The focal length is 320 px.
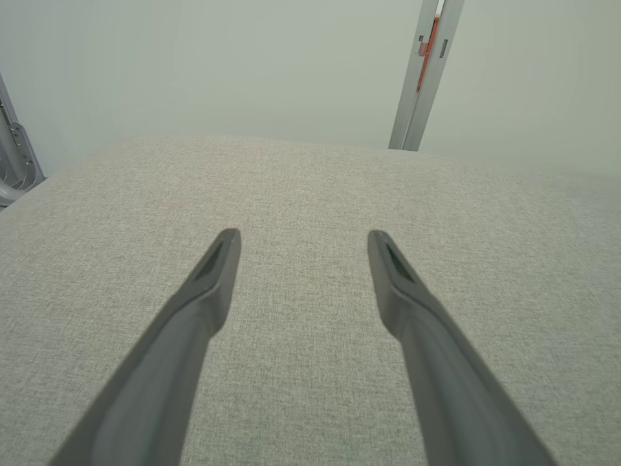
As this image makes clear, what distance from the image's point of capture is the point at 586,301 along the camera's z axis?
249 mm

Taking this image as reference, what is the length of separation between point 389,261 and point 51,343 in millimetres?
217

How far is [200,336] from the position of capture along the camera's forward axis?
0.242ft

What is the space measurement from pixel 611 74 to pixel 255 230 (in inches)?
34.95

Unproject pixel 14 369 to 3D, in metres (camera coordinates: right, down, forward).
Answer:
(-0.175, 0.082, 0.172)

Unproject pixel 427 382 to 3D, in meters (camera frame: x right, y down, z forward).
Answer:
(0.024, 0.031, 0.066)

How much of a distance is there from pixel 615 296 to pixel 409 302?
0.939 feet

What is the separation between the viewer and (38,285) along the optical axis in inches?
8.55

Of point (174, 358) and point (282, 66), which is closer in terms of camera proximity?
point (174, 358)

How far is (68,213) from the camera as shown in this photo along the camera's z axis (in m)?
0.287

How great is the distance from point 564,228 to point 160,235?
1.293ft

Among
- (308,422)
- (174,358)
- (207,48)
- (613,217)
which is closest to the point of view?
(174,358)

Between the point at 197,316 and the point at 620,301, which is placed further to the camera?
the point at 620,301

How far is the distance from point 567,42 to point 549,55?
0.039 meters

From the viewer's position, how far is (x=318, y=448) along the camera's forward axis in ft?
0.541

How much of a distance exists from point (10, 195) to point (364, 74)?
957mm

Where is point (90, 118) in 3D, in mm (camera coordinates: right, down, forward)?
(-576, -300, 770)

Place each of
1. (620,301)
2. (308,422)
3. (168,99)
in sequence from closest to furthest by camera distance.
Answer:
(308,422) < (620,301) < (168,99)

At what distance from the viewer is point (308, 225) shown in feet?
0.952

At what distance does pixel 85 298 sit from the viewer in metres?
0.213

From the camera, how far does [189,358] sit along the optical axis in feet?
0.222

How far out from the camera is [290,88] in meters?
0.712

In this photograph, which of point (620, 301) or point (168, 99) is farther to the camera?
point (168, 99)
